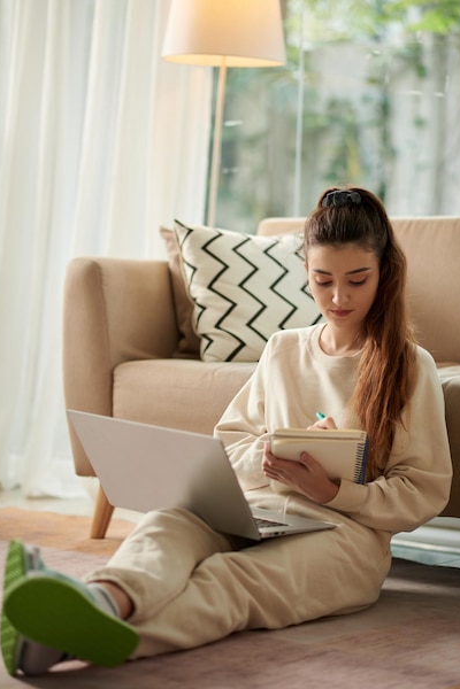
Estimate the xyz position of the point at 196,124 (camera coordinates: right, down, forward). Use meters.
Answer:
(-0.11, -0.71, 3.77)

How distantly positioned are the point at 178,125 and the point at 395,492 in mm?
2061

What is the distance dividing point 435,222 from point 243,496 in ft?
4.70

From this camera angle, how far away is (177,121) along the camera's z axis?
146 inches

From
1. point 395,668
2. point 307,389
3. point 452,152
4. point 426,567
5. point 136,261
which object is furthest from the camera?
point 452,152

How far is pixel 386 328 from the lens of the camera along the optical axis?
2021mm

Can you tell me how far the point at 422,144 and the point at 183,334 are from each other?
1.15m

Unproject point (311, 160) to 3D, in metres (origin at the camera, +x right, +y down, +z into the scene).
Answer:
(0.27, -0.62, 3.90)

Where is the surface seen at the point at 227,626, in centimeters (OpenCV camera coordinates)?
(0, 41, 172)

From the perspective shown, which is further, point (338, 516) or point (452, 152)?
point (452, 152)

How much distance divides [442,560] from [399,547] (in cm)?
18

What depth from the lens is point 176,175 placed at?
3.72 meters

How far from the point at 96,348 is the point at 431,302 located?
0.82 meters

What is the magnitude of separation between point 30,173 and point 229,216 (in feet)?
2.43

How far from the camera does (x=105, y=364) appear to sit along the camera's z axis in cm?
280

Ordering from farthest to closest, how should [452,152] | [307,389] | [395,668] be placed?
[452,152]
[307,389]
[395,668]

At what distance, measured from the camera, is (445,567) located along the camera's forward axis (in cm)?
250

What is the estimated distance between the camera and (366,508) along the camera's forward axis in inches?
75.5

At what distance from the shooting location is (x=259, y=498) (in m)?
2.00

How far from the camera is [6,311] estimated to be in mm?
3637

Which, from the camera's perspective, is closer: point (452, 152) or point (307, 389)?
point (307, 389)

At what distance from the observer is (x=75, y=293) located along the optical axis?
2811 mm
